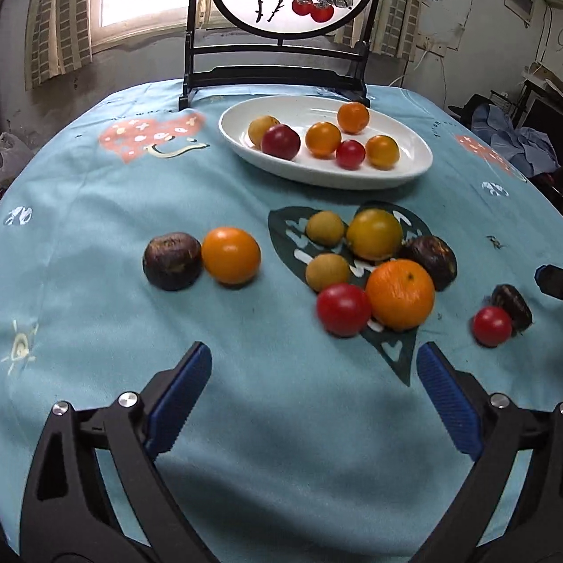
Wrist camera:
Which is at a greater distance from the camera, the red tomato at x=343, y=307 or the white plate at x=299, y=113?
the white plate
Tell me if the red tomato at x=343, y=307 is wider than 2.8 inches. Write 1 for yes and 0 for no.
0
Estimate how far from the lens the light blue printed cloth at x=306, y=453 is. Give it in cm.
11.0 centimeters
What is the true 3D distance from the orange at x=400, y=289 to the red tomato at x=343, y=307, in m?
0.035 meters
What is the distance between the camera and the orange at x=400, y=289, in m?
0.151 meters
